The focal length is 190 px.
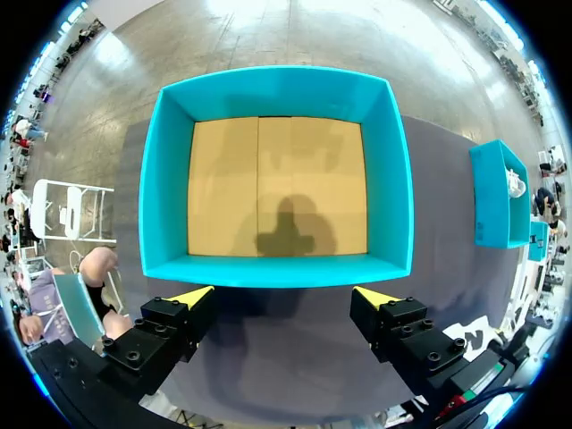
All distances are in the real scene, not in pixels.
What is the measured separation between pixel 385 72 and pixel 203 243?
1591 mm

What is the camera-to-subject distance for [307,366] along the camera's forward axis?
34.6cm

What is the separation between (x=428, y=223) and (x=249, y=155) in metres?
0.422

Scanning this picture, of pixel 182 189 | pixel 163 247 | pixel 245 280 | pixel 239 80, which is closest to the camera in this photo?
pixel 245 280

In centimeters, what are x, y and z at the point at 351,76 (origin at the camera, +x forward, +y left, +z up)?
(21.3, -10.2, 21.6)

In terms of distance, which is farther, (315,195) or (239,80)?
(315,195)

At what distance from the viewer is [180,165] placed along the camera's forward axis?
0.308 metres

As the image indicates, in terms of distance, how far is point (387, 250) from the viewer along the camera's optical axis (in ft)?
0.879

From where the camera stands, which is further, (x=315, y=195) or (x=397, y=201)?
(x=315, y=195)

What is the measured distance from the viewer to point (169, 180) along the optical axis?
0.911 ft

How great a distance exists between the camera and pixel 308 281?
21.0cm

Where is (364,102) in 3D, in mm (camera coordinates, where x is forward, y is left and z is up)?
(272, -143, 210)

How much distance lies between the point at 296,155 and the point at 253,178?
9.1 centimetres

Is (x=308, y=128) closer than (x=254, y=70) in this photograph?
No

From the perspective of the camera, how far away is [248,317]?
34.6cm

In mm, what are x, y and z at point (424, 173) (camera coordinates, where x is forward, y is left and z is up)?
(347, -331, 106)

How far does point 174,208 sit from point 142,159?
0.201 metres

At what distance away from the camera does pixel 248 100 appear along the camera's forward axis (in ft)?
0.942

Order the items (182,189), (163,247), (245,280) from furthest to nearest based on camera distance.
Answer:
(182,189) → (163,247) → (245,280)

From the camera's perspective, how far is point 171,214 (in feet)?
0.940

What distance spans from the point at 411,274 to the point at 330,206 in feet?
0.834

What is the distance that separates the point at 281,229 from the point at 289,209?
3.9 centimetres

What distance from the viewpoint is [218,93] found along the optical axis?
25.7 cm
